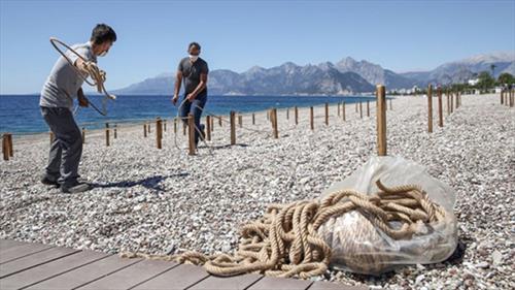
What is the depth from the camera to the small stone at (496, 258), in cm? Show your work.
Opposite edges: (496, 250), (496, 265)
True size across the view ≈ 9.7 cm
Size in the image = 265 - 250 = 15 px
Focal length ≈ 460 px
Distance from the camera = focal length · true size / size in the image = 460 · 9.7 / 15 = 297.5 cm
